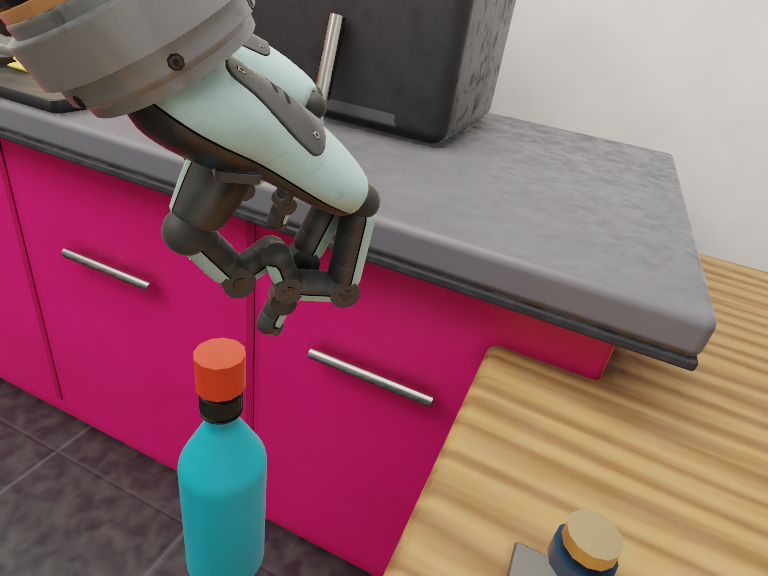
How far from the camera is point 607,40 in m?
1.540

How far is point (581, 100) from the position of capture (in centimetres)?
163.6

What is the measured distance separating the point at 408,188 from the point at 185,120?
70.7 cm

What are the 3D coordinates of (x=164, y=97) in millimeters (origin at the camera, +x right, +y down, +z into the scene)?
(-56, -49, 131)

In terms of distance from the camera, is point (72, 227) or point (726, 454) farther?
point (72, 227)

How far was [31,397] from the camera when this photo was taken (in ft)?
5.013

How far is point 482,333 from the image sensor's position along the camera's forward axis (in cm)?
80.3

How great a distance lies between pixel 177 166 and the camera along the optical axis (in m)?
0.820

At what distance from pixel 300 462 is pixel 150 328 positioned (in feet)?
1.477

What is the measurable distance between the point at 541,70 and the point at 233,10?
172.8 centimetres

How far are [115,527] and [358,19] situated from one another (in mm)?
1268

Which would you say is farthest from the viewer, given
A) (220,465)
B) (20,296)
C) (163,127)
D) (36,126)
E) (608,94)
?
(608,94)

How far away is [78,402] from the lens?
56.35 inches

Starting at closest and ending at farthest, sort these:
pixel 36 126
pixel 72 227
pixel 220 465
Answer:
1. pixel 220 465
2. pixel 36 126
3. pixel 72 227

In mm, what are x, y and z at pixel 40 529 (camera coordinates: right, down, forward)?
(-803, 564, 1197)

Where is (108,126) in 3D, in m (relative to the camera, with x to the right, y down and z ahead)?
(-0.477, -0.280, 0.888)

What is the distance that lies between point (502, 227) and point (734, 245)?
51.21 inches

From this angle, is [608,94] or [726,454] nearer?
[726,454]

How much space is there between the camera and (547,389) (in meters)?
0.725

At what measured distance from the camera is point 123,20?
113 millimetres

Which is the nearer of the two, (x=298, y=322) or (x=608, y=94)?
(x=298, y=322)

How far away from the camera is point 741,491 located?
0.612 metres

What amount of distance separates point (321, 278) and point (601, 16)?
1673mm
